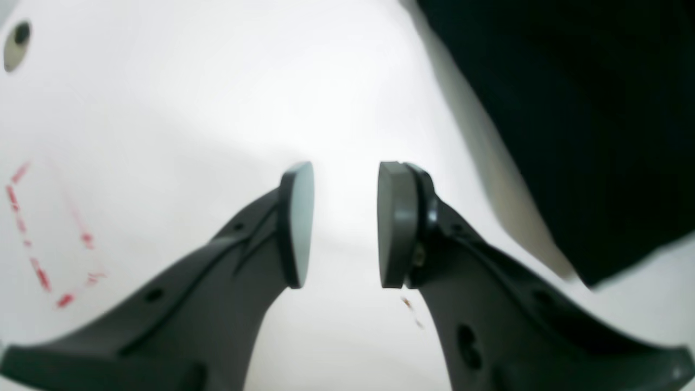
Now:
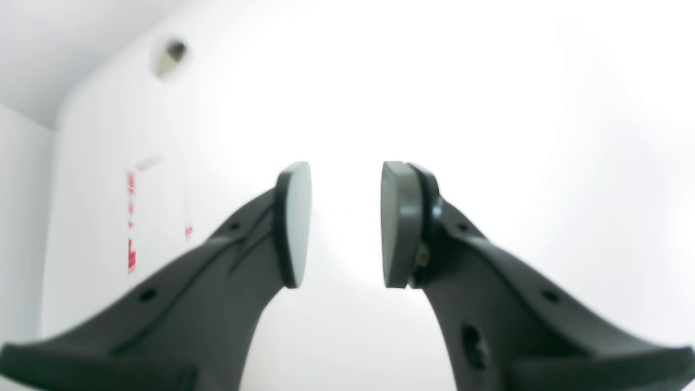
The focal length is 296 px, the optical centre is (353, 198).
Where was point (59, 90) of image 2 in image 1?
out of view
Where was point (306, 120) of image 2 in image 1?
[167, 94]
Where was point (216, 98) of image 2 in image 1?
[54, 81]
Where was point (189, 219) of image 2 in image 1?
[85, 233]
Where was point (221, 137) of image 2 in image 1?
[81, 132]
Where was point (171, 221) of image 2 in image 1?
[68, 240]
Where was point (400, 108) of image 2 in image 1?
[262, 63]
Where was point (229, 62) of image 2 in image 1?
[50, 28]
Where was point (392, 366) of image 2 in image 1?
[314, 319]
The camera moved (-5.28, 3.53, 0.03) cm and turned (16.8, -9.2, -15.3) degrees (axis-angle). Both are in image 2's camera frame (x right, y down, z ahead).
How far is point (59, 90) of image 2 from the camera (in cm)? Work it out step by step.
Same point in image 1: out of view, so can't triangulate
Estimated depth ≈ 53.2 cm
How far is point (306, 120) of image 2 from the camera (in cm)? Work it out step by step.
Same point in image 1: (167, 94)
Lens distortion: small
Without the rotation = (167, 94) rotated by (-16.8, 9.2, 15.3) degrees = (255, 155)
Parallax in x = 255 − 306 = -51 px
Pixels from centre = 255 − 353 = -98 px
Depth = (focal length × move right − pixels from centre × move ahead) / parallax = (296 × (-5.28) − (-98) × 0.03) / (-51) = (-1562.88 − (-2.94)) / (-51) = -1559.94 / (-51) = 30.6 cm
